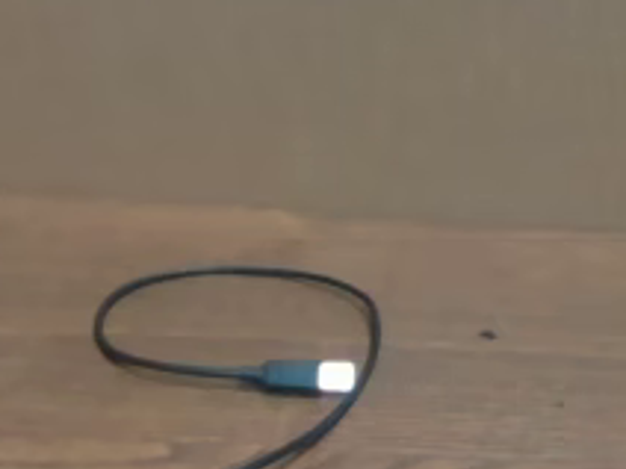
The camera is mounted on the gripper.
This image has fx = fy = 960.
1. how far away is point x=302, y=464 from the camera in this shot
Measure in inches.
15.3 inches
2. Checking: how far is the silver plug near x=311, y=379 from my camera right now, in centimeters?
43.7 centimeters
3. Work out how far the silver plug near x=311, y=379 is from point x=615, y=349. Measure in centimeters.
16.1 centimeters
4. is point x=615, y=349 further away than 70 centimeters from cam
no
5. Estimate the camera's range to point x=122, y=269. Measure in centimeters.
54.9 centimeters
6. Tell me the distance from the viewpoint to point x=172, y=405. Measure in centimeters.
42.8 centimeters
